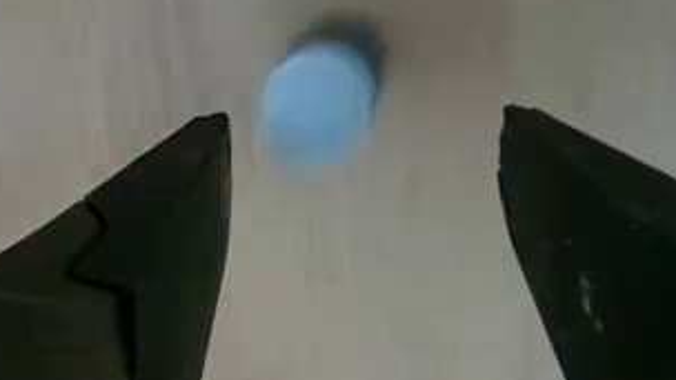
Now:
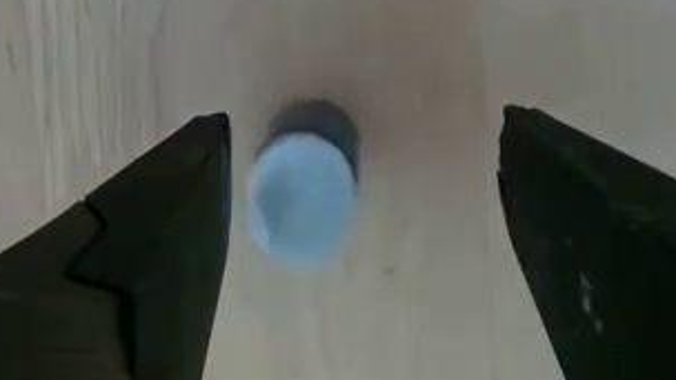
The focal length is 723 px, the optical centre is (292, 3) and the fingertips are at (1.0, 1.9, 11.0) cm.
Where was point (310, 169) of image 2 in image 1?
[330, 83]
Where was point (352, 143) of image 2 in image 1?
[375, 60]
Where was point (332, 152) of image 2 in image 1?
[354, 67]
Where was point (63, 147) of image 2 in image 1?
[100, 70]
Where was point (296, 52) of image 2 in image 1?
out of view
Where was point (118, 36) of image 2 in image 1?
out of view
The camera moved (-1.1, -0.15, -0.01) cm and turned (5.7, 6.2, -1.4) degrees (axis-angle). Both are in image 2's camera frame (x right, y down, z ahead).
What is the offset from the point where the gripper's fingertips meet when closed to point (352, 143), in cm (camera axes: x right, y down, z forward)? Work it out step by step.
Same point in image 1: (375, 60)
Lens distortion: small
Without the rotation = (375, 60) rotated by (-5.7, -6.2, 1.4) degrees = (295, 134)
Disparity in x = 295 − 352 = -57 px
Pixels from centre = 295 − 292 = 3 px
Depth = (focal length × move right − pixels from centre × move ahead) / disparity = (723 × (-1.1) − 3 × (-0.01)) / (-57) = (-795.3 − (-0.03)) / (-57) = -795.27 / (-57) = 14.0 cm
Right of the camera = (x − centre x) × depth / focal length = (352 − 292) × 14.0 / 723 = 1.2 cm
Down from the camera = (y − centre y) × depth / focal length = (143 − 3) × 14.0 / 723 = 2.7 cm
Offset = (right, down, depth) − fingertips = (1.2, 2.7, 14.0) − (1.0, 1.9, 11.0) = (0.2, 0.8, 3.0) cm
Would closing now pinch that exact spot? no
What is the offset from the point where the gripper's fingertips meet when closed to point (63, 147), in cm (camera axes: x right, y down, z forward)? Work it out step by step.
Same point in image 1: (100, 70)
Lens distortion: small
Without the rotation = (100, 70) rotated by (-5.7, -6.2, 1.4) degrees = (7, 141)
Disparity in x = 7 − 63 = -56 px
Pixels from centre = 7 − 292 = -285 px
Depth = (focal length × move right − pixels from centre × move ahead) / disparity = (723 × (-1.1) − (-285) × (-0.01)) / (-56) = (-795.3 − 2.85) / (-56) = -798.15 / (-56) = 14.3 cm
Right of the camera = (x − centre x) × depth / focal length = (63 − 292) × 14.3 / 723 = -4.5 cm
Down from the camera = (y − centre y) × depth / focal length = (147 − 3) × 14.3 / 723 = 2.8 cm
Offset = (right, down, depth) − fingertips = (-4.5, 2.8, 14.3) − (1.0, 1.9, 11.0) = (-5.5, 0.9, 3.3) cm
Would closing now pinch that exact spot? no
